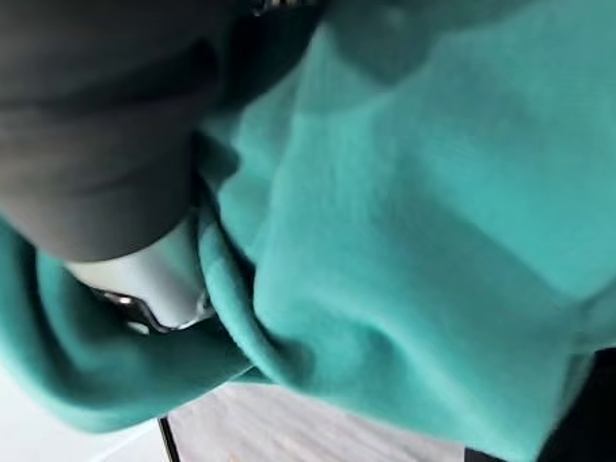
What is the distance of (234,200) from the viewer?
0.246ft

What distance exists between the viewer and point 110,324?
0.079 meters

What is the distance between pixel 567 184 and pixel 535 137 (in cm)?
1.2

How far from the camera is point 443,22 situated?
0.078 meters

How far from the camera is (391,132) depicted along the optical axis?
69 mm

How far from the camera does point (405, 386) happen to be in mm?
85

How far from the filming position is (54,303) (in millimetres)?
74

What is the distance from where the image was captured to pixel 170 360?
0.083 metres

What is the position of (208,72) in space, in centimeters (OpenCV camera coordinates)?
(-1.6, -2.5, 6.4)

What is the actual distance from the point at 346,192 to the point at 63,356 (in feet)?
0.200

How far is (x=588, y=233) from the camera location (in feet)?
0.265

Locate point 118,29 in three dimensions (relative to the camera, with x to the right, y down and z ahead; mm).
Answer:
(-24, -25, 49)

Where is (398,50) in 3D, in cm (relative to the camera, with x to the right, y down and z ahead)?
(1.7, -3.5, 7.8)

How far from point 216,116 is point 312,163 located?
0.065ft

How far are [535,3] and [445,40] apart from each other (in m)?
0.017

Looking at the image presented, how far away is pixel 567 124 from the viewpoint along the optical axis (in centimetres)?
7.6
